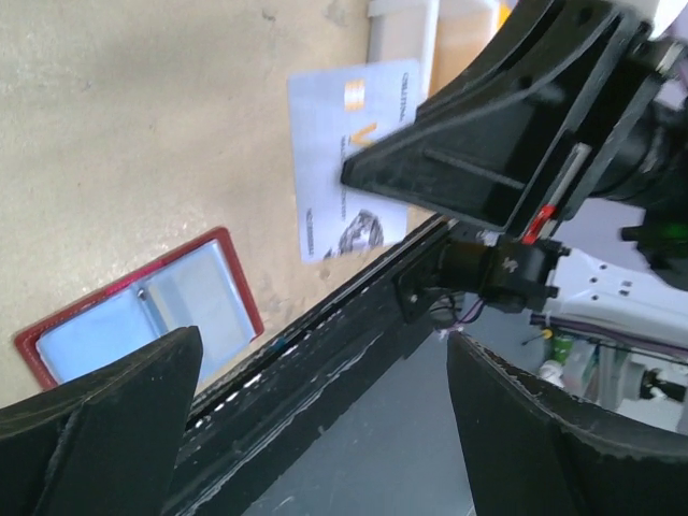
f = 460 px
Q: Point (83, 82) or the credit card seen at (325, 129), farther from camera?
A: Point (83, 82).
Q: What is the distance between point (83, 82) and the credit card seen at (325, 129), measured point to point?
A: Approximately 191 millimeters.
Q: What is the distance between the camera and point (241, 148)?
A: Approximately 371 millimeters.
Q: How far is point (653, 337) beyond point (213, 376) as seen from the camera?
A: Approximately 67 millimeters.
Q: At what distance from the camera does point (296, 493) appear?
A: Approximately 466 millimeters.
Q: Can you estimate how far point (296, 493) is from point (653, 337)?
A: Approximately 389 millimeters.
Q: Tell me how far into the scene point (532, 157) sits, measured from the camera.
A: Approximately 201 millimeters.
